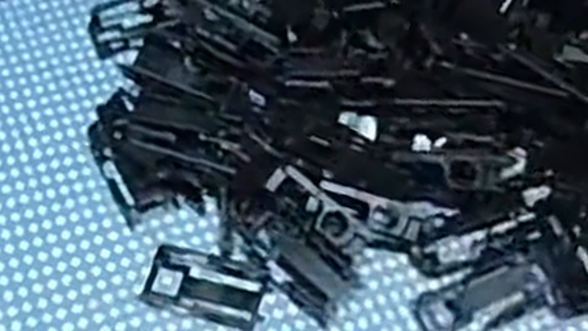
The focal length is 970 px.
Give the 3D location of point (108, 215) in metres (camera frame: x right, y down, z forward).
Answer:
(-0.063, 0.017, 0.332)

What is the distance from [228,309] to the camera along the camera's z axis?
31.4cm

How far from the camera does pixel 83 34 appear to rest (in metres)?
0.374

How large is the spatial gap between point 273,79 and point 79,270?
91mm

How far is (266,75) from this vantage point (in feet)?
1.102

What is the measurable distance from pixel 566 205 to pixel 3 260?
18.8cm

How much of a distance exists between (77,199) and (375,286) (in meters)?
0.107

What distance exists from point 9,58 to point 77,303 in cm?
10.7

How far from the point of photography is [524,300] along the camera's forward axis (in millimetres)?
312

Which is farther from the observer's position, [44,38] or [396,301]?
[44,38]

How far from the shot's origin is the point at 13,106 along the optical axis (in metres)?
0.355

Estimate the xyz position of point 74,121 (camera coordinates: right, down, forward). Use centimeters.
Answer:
(-7.9, -1.6, 35.1)

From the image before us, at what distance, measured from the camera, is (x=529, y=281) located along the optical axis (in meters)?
0.313

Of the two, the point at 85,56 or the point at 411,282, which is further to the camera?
the point at 85,56

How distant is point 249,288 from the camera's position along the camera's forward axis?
317 millimetres

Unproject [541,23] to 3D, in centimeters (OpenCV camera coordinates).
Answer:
(8.5, -4.9, 32.8)

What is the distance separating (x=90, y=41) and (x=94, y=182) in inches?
2.50

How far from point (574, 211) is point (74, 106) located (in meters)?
0.181

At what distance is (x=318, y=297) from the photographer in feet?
1.029

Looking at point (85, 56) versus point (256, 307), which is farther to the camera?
point (85, 56)

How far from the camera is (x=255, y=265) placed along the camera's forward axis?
1.049 feet
